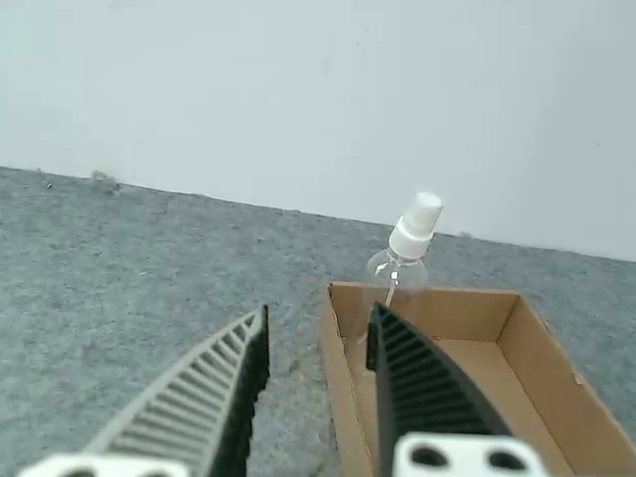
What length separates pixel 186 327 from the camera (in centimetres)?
34.7

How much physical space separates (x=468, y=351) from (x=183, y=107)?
35.0 centimetres

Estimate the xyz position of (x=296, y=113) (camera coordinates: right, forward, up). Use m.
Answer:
(-0.022, 0.464, 0.126)

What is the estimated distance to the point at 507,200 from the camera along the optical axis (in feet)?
1.70

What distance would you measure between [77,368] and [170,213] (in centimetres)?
20.4

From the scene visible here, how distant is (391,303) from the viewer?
11.71 inches

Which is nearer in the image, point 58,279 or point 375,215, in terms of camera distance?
point 58,279

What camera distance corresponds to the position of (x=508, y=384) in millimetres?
352

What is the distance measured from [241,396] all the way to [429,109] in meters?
0.42

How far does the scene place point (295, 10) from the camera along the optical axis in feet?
1.36

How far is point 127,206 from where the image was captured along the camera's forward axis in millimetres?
470

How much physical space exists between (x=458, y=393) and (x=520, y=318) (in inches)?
11.95

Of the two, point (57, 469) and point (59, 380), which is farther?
point (59, 380)

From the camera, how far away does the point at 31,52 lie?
0.43 meters

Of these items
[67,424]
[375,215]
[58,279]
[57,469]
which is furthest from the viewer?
[375,215]

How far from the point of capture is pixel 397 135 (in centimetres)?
47.7

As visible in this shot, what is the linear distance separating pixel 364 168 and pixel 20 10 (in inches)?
13.92

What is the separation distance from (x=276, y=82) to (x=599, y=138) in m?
0.34

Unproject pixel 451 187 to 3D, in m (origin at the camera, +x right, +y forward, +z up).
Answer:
(0.148, 0.509, 0.056)

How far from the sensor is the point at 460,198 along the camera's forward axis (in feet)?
1.70

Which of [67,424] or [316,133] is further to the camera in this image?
[316,133]

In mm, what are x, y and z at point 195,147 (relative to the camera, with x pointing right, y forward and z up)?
(-128, 483, 95)

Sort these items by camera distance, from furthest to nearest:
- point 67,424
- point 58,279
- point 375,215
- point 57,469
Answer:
point 375,215 → point 58,279 → point 67,424 → point 57,469
